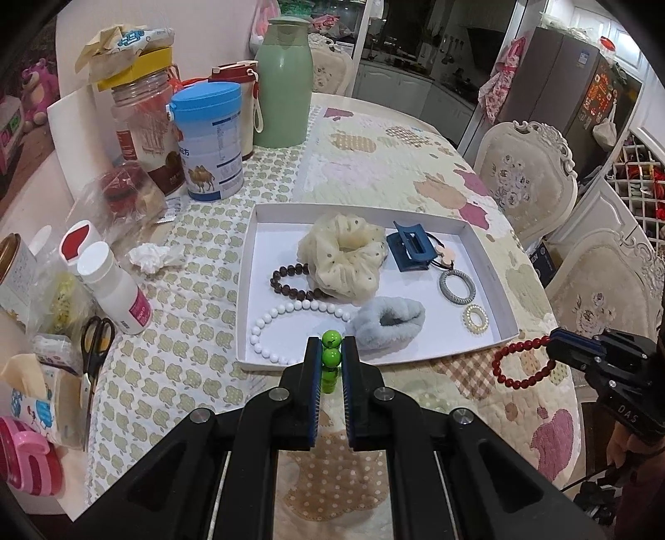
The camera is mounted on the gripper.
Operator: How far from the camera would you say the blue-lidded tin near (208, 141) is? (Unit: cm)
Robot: About 27.6 centimeters.
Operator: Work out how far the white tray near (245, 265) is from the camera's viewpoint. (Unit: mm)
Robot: About 274 millimeters.
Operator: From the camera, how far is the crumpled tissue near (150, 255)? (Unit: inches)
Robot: About 9.9 inches.
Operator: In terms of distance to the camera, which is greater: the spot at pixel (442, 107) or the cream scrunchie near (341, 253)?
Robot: The spot at pixel (442, 107).
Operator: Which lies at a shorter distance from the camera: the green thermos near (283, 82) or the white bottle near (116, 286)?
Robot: The white bottle.
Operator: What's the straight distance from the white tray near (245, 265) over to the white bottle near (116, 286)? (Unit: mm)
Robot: About 145 millimeters.
